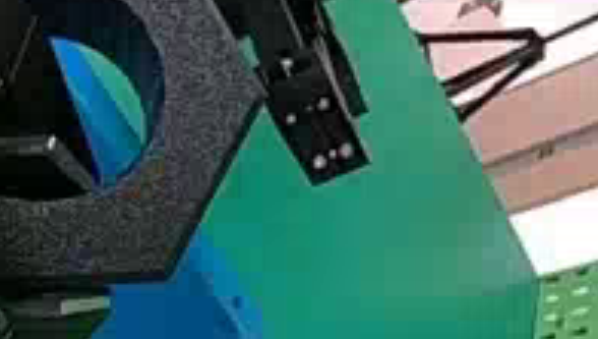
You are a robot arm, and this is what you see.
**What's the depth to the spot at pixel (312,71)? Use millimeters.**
412

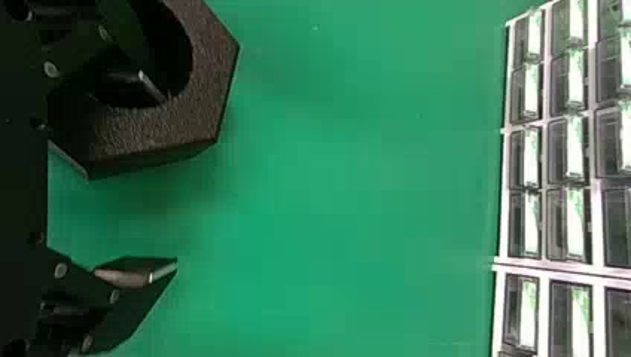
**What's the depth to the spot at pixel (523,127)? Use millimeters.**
380

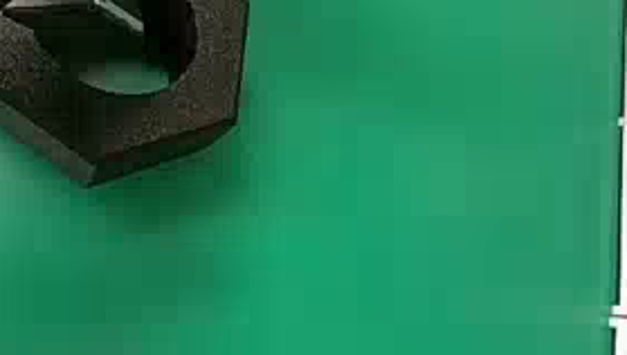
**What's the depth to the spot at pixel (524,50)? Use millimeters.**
366

